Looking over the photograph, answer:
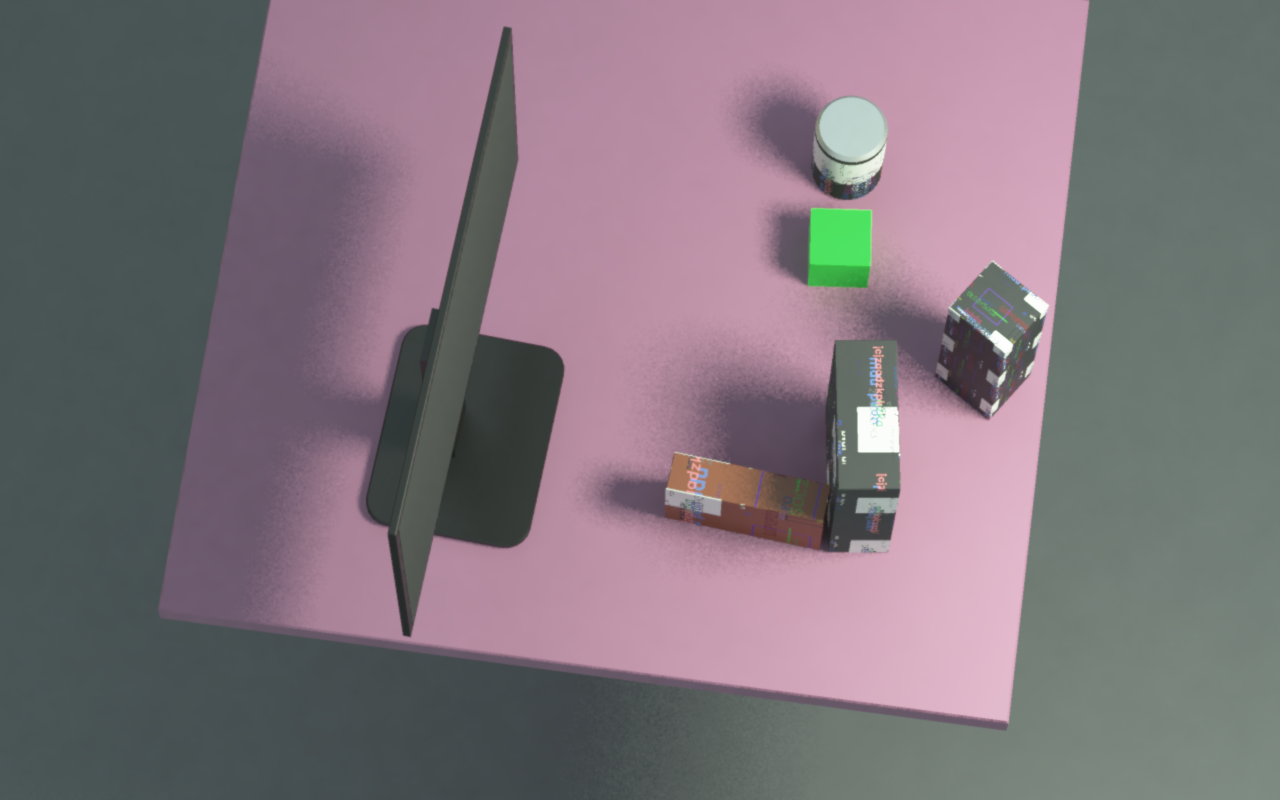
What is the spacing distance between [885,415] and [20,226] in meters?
1.537

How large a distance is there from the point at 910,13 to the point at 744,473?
584mm

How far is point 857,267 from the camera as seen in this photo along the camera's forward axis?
14.612 ft

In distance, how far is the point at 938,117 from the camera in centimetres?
457.3

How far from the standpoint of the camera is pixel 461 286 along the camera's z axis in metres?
4.094

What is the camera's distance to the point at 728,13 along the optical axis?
461.2 centimetres

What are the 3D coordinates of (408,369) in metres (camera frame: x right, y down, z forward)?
(-0.237, -0.031, 4.462)

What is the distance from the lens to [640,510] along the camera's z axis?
4.422 meters

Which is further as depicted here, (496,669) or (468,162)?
(496,669)

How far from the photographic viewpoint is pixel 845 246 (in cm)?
445.6

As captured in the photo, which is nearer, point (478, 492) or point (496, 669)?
point (478, 492)

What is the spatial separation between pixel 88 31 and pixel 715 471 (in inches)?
58.00

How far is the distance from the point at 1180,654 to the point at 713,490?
106.8 centimetres

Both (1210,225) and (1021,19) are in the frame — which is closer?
(1021,19)

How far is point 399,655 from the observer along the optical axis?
204.79 inches

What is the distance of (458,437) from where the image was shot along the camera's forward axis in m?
4.430

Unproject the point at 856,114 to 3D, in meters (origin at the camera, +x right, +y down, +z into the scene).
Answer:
(0.221, -0.292, 4.453)
